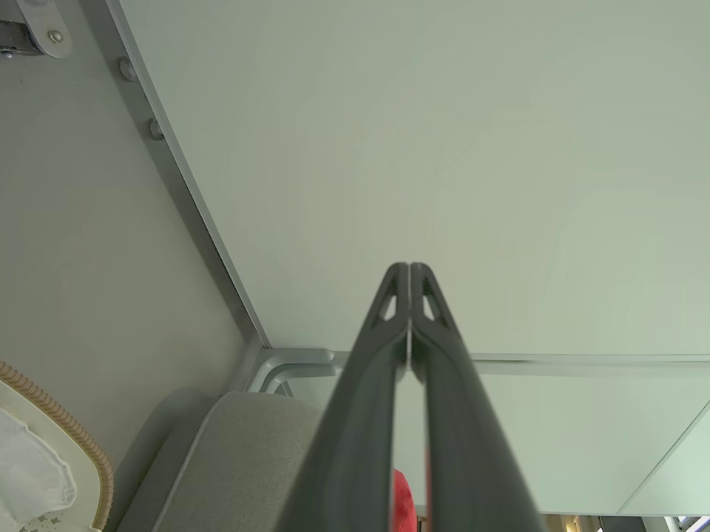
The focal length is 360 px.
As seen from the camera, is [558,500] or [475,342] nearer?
[475,342]

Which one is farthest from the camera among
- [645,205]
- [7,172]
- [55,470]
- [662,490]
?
[662,490]

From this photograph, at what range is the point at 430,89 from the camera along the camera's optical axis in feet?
1.617

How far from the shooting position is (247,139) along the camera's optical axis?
0.597m

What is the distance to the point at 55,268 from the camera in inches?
20.12

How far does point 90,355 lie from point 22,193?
23.9cm

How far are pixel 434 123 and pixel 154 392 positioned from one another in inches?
26.12

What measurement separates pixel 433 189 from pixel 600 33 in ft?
1.005

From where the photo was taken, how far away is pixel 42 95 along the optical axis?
48.8 centimetres

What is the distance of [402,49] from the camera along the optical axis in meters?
0.470

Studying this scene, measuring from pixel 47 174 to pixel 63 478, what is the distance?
0.374 meters

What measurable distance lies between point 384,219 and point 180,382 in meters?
0.506

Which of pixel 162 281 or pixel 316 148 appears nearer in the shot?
pixel 316 148

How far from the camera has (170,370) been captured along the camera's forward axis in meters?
0.715

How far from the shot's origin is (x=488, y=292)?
27.56 inches

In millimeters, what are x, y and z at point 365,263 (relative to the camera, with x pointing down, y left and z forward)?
(-5, -23, 713)

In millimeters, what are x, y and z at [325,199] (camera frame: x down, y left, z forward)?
(-117, 51, 640)

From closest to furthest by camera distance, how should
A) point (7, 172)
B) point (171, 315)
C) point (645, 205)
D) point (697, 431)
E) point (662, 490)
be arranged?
point (7, 172)
point (645, 205)
point (171, 315)
point (697, 431)
point (662, 490)

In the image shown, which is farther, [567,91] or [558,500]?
[558,500]

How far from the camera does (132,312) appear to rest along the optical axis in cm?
63.4

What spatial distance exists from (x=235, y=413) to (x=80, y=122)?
532mm

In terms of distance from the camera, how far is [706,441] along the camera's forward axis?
0.830m

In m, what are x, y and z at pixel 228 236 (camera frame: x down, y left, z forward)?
(-0.059, 0.243, 0.731)
